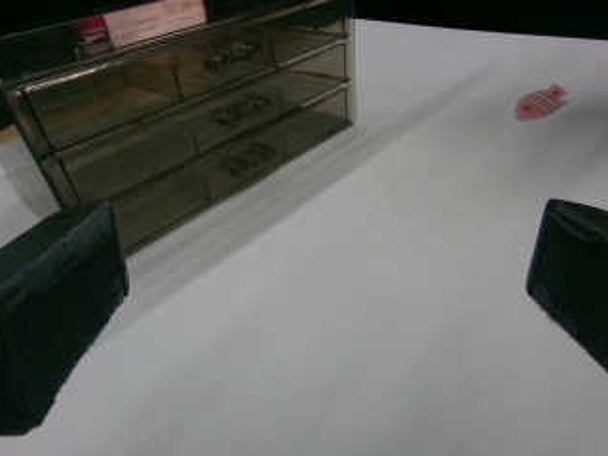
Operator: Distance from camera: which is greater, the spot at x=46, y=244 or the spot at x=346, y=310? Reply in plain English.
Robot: Probably the spot at x=346, y=310.
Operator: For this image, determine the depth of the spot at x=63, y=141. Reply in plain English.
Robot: Roughly 18.9 cm from the viewpoint.
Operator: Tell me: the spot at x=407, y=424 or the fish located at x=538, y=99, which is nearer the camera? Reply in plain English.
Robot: The nearer one is the spot at x=407, y=424.
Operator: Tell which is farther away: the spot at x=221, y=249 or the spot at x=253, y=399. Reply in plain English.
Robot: I'd go with the spot at x=221, y=249.
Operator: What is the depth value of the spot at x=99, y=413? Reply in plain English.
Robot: Roughly 16.1 cm from the viewpoint.
